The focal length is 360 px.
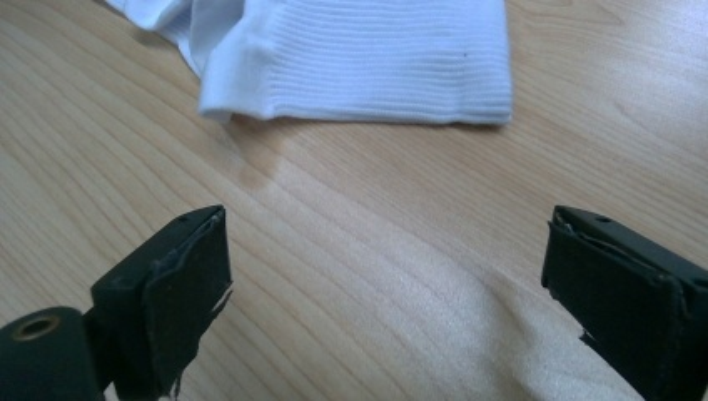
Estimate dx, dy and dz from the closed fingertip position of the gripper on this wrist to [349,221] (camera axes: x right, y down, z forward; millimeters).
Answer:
(-10, 2, 27)

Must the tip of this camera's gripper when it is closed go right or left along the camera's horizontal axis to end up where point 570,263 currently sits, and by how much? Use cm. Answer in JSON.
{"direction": "right", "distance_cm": 4.0}

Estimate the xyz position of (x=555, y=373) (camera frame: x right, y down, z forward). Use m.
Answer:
(0.062, 0.053, 0.110)

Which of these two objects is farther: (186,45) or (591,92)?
(186,45)

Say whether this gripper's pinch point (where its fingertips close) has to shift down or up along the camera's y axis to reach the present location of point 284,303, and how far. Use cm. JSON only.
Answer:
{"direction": "down", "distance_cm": 3.0}

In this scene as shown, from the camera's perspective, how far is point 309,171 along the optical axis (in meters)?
0.15

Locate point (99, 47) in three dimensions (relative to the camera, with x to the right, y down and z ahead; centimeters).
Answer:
(-14.5, -8.7, 20.5)

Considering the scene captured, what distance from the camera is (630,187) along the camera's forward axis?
0.440ft

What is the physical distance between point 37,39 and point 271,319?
0.23 meters

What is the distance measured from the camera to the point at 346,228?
0.455 feet

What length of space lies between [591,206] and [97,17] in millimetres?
281

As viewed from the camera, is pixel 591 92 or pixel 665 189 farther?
pixel 591 92

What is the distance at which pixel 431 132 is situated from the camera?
154 millimetres

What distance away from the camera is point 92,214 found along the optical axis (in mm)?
154

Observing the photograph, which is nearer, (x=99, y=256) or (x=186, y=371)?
(x=186, y=371)

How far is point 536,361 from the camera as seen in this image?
11.2cm

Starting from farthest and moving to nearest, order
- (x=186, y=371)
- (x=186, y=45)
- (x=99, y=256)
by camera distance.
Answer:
(x=186, y=45) → (x=99, y=256) → (x=186, y=371)

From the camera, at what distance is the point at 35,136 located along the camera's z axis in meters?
0.18

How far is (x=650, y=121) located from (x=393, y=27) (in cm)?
11.5

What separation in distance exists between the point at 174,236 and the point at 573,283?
86mm

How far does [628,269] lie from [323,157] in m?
0.11

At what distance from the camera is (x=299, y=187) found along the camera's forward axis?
0.15 metres

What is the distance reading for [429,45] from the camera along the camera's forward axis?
0.16 metres

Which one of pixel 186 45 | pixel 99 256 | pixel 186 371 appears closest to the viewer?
pixel 186 371

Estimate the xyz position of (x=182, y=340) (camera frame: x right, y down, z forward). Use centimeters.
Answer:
(-3.3, 2.7, 7.0)

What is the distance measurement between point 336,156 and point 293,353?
7.8 centimetres

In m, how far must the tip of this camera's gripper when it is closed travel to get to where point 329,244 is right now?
0.03
